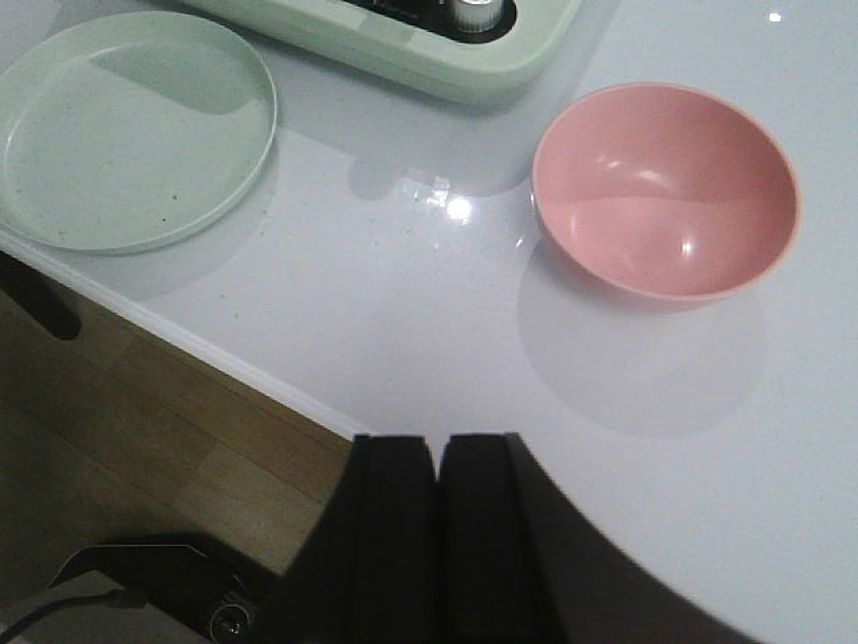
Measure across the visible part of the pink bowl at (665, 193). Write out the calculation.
Physical size ≈ 13.5 cm
Opposite edges: (533, 179), (798, 206)
Size in the image = sqrt((798 - 533)^2 + (206 - 179)^2) = 266 px
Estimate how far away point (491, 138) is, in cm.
42.5
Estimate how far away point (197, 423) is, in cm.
114.9
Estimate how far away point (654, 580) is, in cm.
7.4
